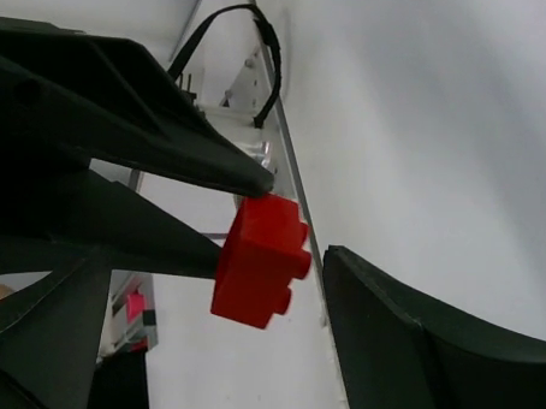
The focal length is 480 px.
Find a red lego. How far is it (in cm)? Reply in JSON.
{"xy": [262, 258], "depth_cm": 14.0}
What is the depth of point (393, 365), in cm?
9.0
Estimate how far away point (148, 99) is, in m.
0.18
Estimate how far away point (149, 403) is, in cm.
91.8
